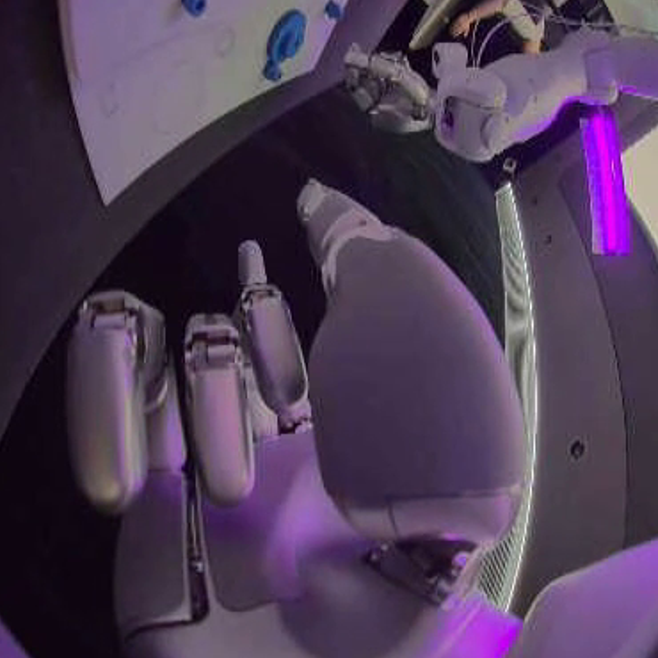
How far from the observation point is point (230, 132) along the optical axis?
0.902 ft

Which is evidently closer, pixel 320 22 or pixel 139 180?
pixel 139 180

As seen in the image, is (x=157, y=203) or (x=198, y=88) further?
(x=157, y=203)

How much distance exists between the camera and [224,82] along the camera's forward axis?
17.9 centimetres

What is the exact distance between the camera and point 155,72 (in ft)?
0.335

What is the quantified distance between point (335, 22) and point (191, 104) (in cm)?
27.2

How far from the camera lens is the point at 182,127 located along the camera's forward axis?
173 millimetres

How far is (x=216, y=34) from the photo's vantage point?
122 mm

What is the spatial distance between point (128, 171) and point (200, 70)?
98 mm

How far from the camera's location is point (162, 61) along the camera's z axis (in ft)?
0.330

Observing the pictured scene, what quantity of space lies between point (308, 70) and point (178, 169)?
0.885ft

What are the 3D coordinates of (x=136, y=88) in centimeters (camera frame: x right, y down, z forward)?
(-13.6, -13.2, 9.7)

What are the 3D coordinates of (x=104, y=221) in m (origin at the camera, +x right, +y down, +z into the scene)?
(-0.219, -0.077, 0.158)

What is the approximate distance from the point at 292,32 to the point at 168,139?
0.559 feet

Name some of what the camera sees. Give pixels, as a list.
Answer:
- board (166, 25)

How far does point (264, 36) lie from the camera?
0.170 meters

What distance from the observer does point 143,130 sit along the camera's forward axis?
131 mm

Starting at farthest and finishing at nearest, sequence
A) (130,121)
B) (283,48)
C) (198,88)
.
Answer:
(283,48) > (198,88) > (130,121)
